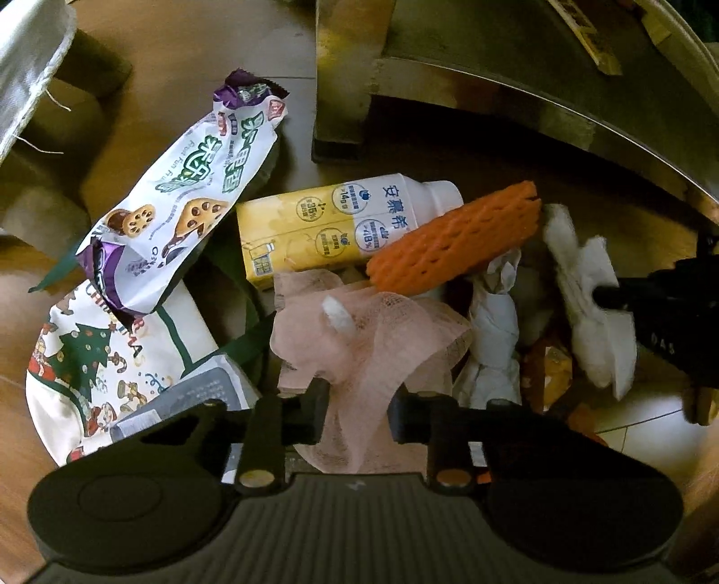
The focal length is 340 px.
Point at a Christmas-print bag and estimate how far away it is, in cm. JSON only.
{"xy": [104, 364], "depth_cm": 19.1}
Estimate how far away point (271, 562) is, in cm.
3.8
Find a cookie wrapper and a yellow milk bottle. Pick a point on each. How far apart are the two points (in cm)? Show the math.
Cookie wrapper: at (179, 197), depth ≈ 17.6 cm
Yellow milk bottle: at (332, 224), depth ≈ 16.9 cm
Gap in the image plane ≈ 9.7 cm
Depth gap = 17.6 - 16.9 = 0.7 cm
Straight-line distance = √(gap in the image plane² + depth gap²) = √(9.7² + 0.7²) = 9.7 cm
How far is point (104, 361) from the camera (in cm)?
19.1
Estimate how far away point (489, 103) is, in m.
0.142
